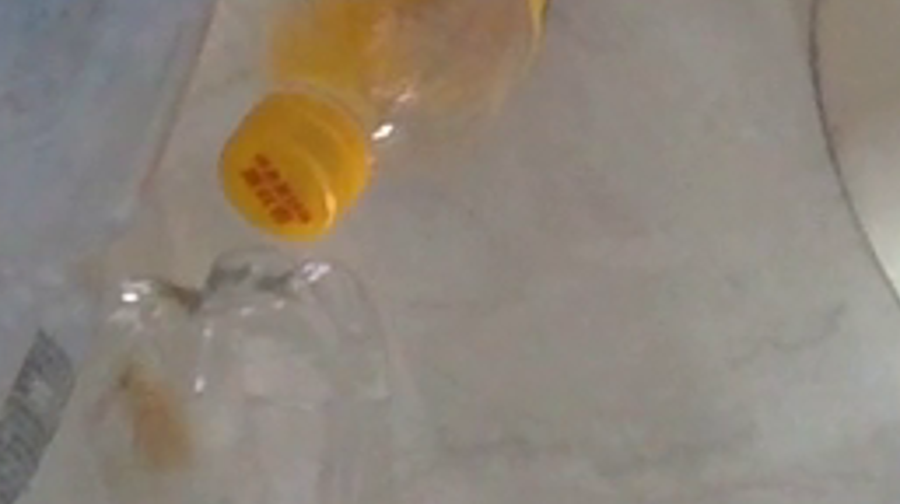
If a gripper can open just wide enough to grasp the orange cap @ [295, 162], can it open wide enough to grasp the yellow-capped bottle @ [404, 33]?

no

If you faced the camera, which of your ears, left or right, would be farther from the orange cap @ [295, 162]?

left

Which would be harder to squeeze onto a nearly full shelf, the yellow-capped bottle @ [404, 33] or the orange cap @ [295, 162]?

the yellow-capped bottle

